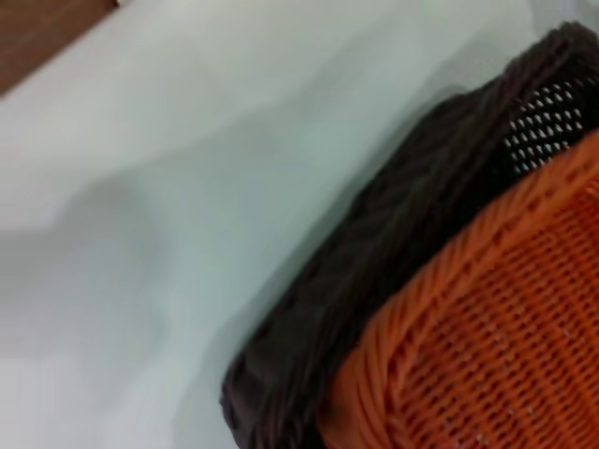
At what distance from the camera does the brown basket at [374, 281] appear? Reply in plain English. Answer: About 25.6 cm.
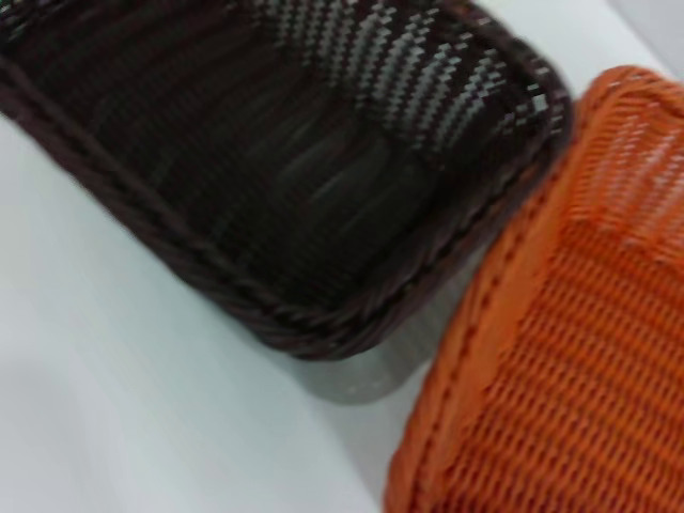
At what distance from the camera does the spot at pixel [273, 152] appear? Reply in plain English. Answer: About 36.4 cm.
